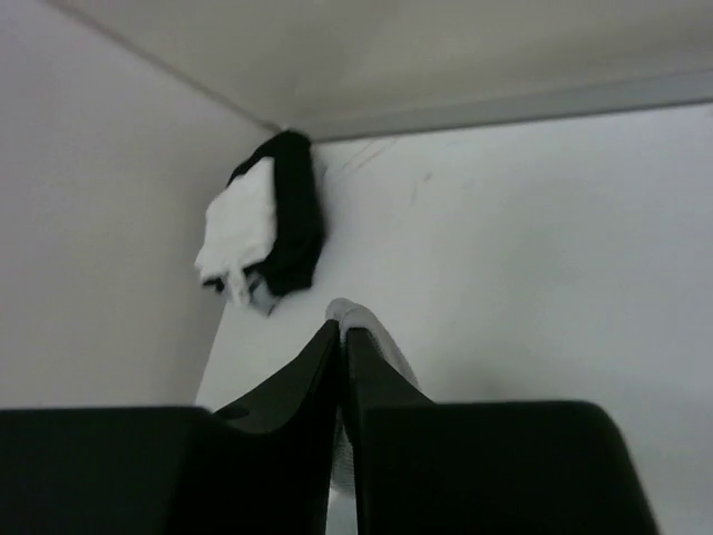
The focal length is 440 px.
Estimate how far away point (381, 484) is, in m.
0.030
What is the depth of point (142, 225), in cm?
58.9
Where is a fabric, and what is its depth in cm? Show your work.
Position in the image: (241, 229)
Opposite edges: (226, 288), (254, 165)
Span in pixels = √((254 − 226)² + (288 − 165)²) = 126 px
Actual span ≈ 14.7 cm
Distance from the camera = focal length × actual span ÷ span in pixels = 440 × 14.7 ÷ 126 = 51.3 cm
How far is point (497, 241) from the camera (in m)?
0.346
